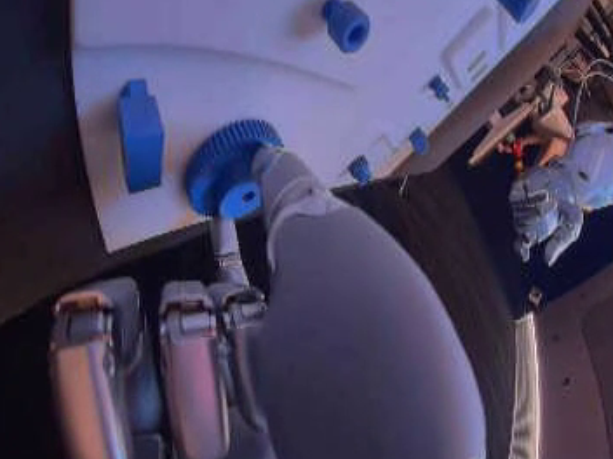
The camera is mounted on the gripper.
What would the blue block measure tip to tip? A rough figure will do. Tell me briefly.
That's around 31 millimetres.
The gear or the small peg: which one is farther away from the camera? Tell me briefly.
The farther one is the gear.
